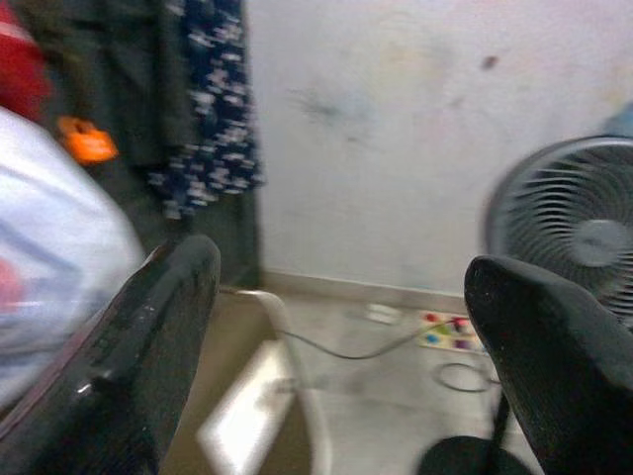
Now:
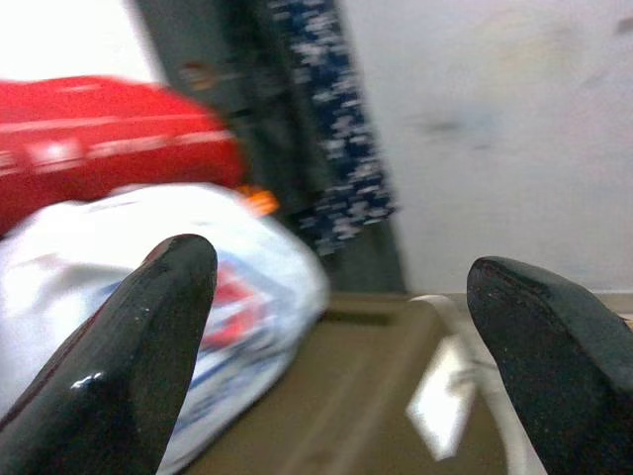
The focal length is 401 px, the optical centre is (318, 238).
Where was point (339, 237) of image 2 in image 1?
[192, 201]
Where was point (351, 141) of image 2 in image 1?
[224, 98]
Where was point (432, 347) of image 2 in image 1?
[248, 354]
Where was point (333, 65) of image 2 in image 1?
[216, 6]
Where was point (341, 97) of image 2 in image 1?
[222, 47]
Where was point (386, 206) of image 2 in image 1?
[250, 178]
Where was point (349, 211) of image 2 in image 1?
[209, 175]
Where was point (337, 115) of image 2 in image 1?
[215, 66]
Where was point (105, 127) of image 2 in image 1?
out of view
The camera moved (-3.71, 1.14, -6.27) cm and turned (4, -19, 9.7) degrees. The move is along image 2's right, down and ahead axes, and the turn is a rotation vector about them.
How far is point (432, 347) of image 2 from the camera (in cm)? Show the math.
Match in image 1: (248, 354)
Lens distortion: small
Without the rotation = (248, 354) rotated by (-4, 19, -9.7) degrees = (405, 385)
Parallax in y = 385 - 347 = 38 px
Pixels from centre = 385 - 238 = 147 px
Depth = (focal length * move down - pixels from centre * move ahead) / parallax = (401 * 1.14 - 147 * (-6.27)) / 38 = (457.14 - (-921.69)) / 38 = 1378.83 / 38 = 36.3 cm
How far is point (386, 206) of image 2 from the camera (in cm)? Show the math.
Match in image 1: (250, 178)
Lens distortion: small
Without the rotation = (250, 178) rotated by (-4, 19, -9.7) degrees = (377, 208)
Parallax in x = 377 - 386 = -9 px, too small to triangulate
Depth by eye: about 122.9 cm
